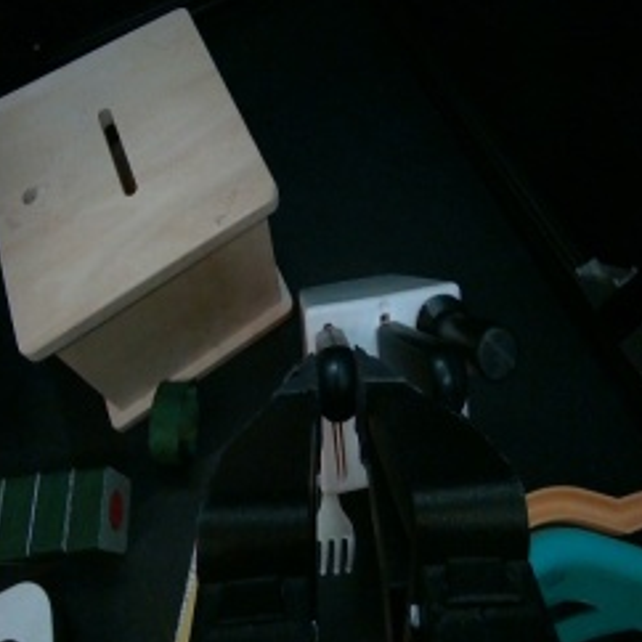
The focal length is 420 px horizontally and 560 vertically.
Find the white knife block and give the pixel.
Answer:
(370, 317)

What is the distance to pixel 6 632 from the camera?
0.24 metres

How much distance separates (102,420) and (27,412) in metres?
0.06

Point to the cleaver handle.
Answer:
[338, 380]

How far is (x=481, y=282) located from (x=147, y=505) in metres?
0.28

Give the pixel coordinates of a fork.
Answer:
[338,508]

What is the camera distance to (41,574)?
0.27 meters

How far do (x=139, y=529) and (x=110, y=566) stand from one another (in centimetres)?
2.4

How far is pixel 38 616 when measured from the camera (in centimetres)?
24.0

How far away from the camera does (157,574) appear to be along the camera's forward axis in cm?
26.8

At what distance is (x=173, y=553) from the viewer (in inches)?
10.72

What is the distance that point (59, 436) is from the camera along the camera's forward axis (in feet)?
0.99

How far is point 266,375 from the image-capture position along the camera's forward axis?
1.033 feet

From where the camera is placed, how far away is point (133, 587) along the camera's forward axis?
0.27 meters

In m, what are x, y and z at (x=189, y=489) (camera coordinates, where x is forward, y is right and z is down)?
(0.286, -0.091, 0.087)

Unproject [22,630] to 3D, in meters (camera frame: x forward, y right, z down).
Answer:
(0.238, -0.173, 0.135)

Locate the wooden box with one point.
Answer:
[133,189]
